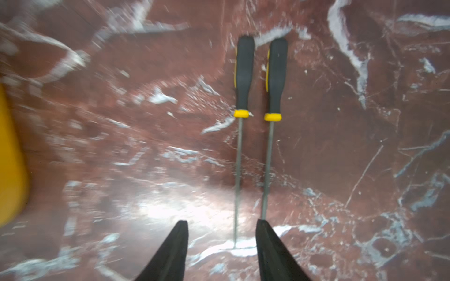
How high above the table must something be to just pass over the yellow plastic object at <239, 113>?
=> 1.5 cm
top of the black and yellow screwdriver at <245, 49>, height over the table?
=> 1.7 cm
